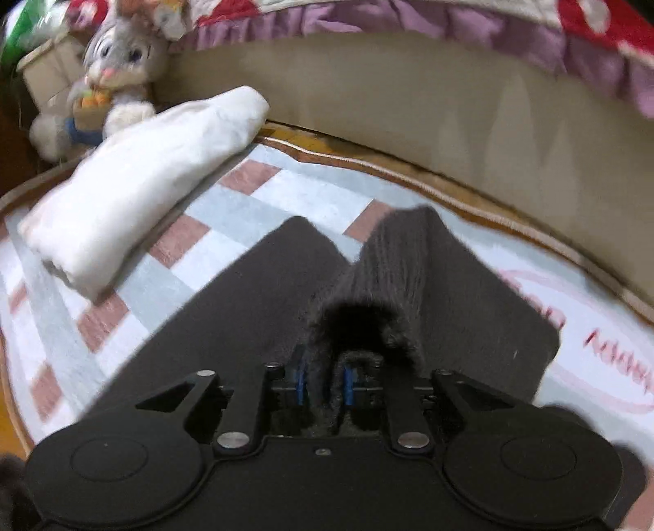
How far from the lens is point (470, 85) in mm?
243

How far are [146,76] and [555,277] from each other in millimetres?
780

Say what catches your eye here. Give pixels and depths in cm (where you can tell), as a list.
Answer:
- frilled quilt (531,32)
- plush rabbit (110,61)
- flat garment (245,310)
- fuzzy ribbed fabric (392,261)
- rug (245,196): 39.0 cm
- folded white cloth (135,184): 33.8 cm

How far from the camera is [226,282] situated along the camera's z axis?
0.677 ft

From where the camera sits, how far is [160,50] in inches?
17.22

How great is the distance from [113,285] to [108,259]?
65 millimetres

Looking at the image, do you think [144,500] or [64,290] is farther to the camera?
[64,290]

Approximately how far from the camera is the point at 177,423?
0.060m

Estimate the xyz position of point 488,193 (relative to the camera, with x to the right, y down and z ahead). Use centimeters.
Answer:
(20.8, -11.4, 32.8)

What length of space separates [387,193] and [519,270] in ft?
0.588

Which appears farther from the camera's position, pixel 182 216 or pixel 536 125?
pixel 182 216

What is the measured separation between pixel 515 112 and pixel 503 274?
174mm

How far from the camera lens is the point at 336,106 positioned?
38.4cm

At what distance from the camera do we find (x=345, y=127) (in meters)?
0.406

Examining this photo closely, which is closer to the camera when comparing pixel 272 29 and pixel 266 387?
pixel 266 387

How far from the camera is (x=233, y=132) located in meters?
0.399

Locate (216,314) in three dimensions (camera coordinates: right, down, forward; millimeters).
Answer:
(-68, 19, 191)

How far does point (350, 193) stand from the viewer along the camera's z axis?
0.362 meters
